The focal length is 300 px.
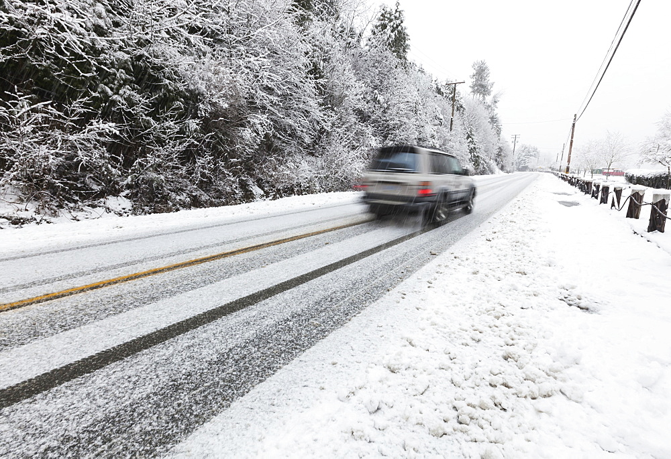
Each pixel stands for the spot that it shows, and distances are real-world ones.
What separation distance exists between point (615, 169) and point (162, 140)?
104m

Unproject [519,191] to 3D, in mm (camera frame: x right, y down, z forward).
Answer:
(11102, -2273, 18109)

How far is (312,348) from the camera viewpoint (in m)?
2.44

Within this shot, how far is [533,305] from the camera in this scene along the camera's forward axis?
10.6ft

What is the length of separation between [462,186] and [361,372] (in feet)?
26.3

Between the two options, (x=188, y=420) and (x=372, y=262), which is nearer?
(x=188, y=420)

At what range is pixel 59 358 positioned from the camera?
221 centimetres

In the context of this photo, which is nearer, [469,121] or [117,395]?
[117,395]

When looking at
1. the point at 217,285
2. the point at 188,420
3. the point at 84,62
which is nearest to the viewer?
the point at 188,420

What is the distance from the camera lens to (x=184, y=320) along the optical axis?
9.20 feet

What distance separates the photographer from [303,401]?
188 centimetres

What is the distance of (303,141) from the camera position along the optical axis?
634 inches

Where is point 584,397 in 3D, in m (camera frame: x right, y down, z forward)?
(1.60, 1.09, 1.93)

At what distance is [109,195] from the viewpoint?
8.39 metres

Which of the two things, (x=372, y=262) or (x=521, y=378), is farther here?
(x=372, y=262)

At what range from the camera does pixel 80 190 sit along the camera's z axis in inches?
307

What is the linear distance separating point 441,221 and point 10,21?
1099cm

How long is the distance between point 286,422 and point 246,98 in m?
12.0

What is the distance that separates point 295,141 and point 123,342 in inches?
564

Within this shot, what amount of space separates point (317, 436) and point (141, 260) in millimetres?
3970

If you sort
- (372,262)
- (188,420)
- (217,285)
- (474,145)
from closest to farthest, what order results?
1. (188,420)
2. (217,285)
3. (372,262)
4. (474,145)

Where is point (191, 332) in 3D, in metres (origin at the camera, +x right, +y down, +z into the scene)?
(-1.25, 0.90, 2.60)

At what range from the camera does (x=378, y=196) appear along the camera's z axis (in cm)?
746
